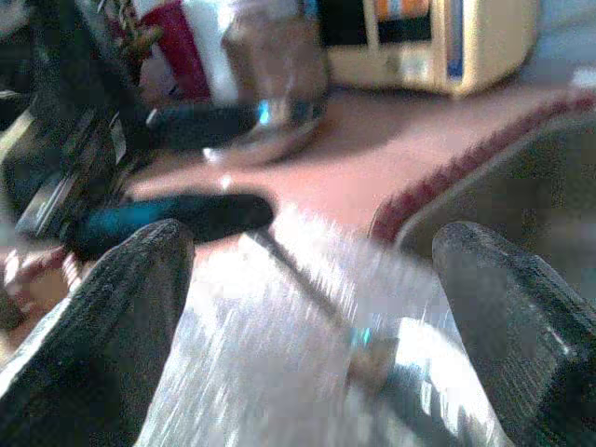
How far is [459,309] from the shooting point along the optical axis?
88 mm

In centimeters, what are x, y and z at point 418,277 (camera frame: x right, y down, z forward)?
(5.7, 2.8, 17.5)

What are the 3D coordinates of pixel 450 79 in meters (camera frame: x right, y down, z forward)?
(0.160, -0.145, 0.387)

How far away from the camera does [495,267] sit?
7.3cm

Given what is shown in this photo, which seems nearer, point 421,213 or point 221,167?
point 421,213

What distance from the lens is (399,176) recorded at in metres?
0.312

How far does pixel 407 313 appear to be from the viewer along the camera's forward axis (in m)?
0.160

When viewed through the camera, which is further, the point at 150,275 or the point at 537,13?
the point at 537,13

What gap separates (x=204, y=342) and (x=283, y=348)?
0.043 meters

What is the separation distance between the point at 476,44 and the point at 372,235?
0.237 meters

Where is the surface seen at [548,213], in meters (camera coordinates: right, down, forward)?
(0.263, -0.004, 0.385)

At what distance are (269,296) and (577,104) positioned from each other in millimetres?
358

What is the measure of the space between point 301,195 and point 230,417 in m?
0.204

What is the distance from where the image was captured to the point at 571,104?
35.5 centimetres

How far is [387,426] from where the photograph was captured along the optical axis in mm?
127

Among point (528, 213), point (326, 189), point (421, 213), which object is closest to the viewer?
point (421, 213)

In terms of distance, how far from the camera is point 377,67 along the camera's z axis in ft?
1.480

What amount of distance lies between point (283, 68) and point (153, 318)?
45.9 centimetres

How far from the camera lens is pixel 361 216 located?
27.5 cm

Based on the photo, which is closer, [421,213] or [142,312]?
[142,312]

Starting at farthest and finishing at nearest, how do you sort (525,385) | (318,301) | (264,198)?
1. (318,301)
2. (264,198)
3. (525,385)

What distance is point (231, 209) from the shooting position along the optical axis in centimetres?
15.1

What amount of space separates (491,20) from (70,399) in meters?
0.430
